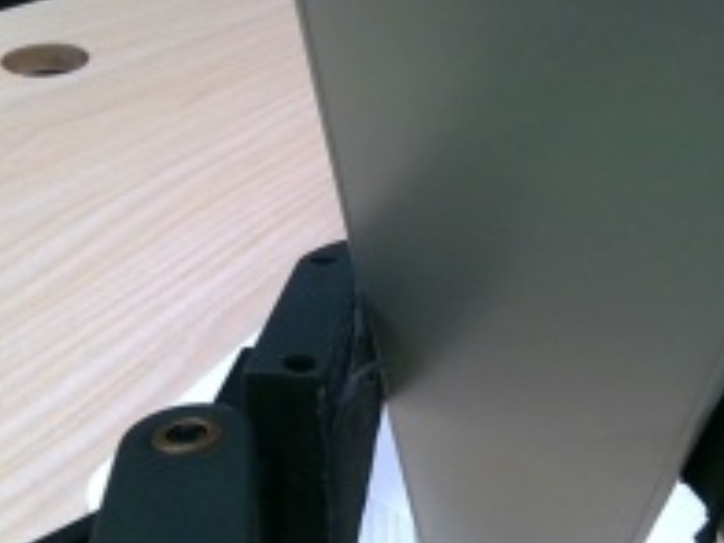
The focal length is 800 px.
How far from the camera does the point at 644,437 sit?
0.08 metres

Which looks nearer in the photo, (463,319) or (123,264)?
(463,319)

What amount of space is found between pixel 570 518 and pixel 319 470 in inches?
2.01

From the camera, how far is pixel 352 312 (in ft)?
0.30

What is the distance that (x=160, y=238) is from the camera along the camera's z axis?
371 millimetres

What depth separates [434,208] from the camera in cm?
7.3

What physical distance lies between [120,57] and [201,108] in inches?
3.35

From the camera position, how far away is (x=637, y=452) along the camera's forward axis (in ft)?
0.28

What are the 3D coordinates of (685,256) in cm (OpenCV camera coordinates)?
(2.6, -0.1, 6.2)

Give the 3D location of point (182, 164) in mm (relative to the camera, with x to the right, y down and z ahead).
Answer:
(-90, -55, 423)

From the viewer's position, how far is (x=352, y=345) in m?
0.09

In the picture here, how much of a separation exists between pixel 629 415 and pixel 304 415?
1.33 inches

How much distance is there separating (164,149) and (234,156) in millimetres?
37

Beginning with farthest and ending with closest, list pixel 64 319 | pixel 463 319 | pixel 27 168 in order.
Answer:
pixel 27 168
pixel 64 319
pixel 463 319

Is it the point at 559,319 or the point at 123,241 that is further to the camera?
the point at 123,241

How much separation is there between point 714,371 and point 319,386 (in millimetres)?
37

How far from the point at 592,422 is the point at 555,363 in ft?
0.03

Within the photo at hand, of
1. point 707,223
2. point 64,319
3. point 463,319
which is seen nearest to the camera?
point 707,223

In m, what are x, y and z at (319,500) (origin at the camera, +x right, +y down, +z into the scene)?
(-0.004, 0.023, 0.082)

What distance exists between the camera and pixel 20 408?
0.948 feet

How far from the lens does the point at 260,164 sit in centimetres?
42.8

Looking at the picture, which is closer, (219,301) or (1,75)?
(219,301)

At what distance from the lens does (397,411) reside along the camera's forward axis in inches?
4.44
